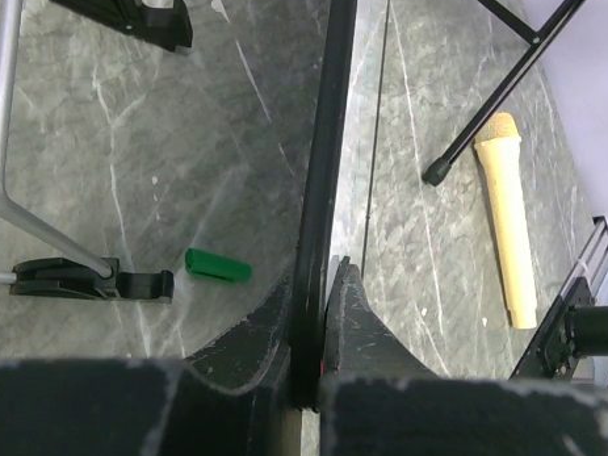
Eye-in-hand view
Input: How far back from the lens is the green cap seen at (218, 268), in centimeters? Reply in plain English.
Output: The distance from the camera to the green cap seen at (218, 268) is 30.7 centimeters.
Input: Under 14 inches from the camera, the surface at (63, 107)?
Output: Yes.
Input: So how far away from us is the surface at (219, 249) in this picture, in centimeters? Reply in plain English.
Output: In camera coordinates, the surface at (219, 249) has a depth of 31.6 centimeters.
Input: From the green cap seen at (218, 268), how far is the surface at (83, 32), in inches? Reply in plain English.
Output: Straight-line distance, the green cap seen at (218, 268) to the surface at (83, 32): 5.8 inches.
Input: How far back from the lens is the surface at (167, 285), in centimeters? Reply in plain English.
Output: The estimated depth of the surface at (167, 285) from the camera is 26.6 centimeters.
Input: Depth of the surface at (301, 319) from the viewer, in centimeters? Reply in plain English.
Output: The surface at (301, 319) appears at a camera distance of 10.1 centimeters.
